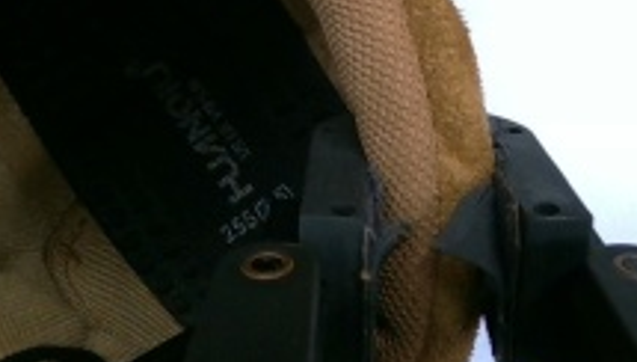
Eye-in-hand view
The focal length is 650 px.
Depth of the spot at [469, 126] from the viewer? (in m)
0.088 metres

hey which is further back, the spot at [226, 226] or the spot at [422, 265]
the spot at [226, 226]

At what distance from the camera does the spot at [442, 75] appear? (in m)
0.086 metres

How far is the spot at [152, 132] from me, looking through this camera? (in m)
0.167 metres

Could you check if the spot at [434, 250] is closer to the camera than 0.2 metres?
yes

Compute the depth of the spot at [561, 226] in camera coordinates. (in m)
0.074 metres

